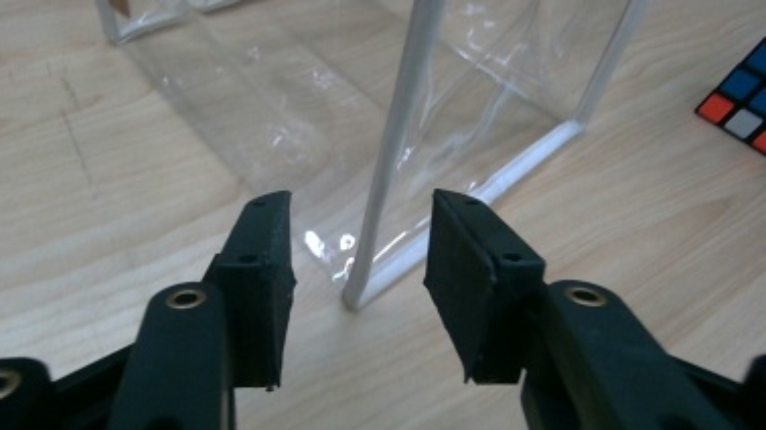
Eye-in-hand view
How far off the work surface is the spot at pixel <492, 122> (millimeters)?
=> 0 millimetres
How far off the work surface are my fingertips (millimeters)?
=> 90 millimetres
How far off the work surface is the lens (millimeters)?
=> 174 millimetres
